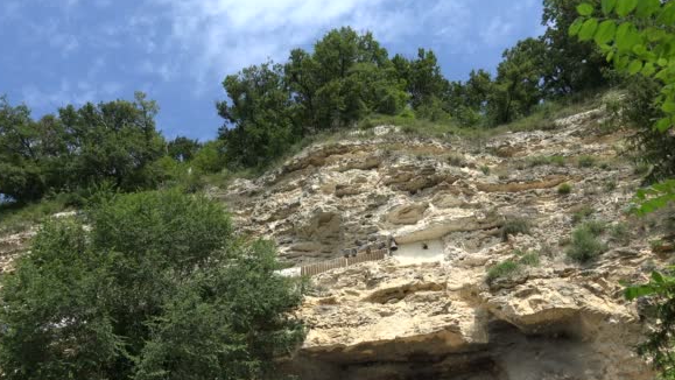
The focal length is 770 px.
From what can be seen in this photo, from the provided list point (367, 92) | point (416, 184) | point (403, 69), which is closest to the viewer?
point (416, 184)

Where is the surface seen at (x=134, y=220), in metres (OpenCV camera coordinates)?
(-4.01, 0.61, 15.18)

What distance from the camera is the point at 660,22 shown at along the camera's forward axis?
3.61 metres

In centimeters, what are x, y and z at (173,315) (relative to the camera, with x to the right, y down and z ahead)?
(-279, 213, 1302)

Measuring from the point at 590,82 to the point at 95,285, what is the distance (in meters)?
19.7

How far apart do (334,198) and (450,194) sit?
9.67 feet

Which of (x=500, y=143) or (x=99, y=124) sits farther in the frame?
(x=99, y=124)

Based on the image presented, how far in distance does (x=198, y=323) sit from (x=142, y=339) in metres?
1.12

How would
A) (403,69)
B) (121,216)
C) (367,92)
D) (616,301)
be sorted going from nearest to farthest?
(616,301)
(121,216)
(367,92)
(403,69)

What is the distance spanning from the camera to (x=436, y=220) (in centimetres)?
1700

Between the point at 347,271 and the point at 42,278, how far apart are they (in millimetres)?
5855

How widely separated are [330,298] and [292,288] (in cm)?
76

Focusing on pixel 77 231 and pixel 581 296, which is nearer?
pixel 581 296

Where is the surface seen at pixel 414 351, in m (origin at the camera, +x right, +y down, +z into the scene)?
(1.35, 2.84, 13.49)

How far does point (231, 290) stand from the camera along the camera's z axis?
14323 millimetres

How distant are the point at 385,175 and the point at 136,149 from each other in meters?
11.5

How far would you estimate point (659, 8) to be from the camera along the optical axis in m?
3.56

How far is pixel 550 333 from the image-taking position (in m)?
12.7

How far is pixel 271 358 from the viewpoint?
1396 centimetres

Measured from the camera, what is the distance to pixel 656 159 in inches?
481

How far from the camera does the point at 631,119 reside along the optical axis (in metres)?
12.8

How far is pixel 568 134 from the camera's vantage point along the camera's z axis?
70.7 feet

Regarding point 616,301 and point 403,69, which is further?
point 403,69
